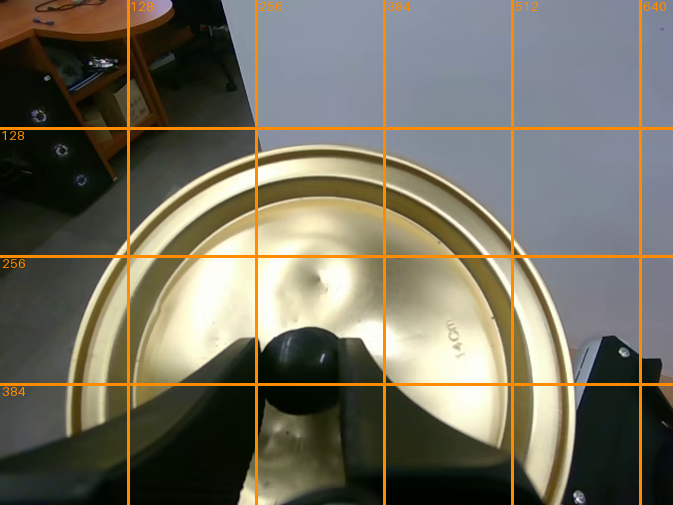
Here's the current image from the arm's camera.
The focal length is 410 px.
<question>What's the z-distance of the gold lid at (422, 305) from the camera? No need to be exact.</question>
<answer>14 centimeters</answer>
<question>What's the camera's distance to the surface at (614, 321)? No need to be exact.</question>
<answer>47 centimeters</answer>
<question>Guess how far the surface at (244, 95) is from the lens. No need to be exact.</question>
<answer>268 centimeters</answer>
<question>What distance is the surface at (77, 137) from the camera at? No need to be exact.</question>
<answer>184 centimeters</answer>
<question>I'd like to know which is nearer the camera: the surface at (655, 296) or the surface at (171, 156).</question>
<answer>The surface at (655, 296)</answer>
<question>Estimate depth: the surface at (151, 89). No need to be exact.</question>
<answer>229 centimeters</answer>
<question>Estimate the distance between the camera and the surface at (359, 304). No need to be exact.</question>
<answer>15 centimeters</answer>
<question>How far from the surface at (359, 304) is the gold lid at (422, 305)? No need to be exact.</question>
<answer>2 centimeters</answer>
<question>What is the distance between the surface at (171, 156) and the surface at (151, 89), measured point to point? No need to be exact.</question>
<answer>42 centimeters</answer>
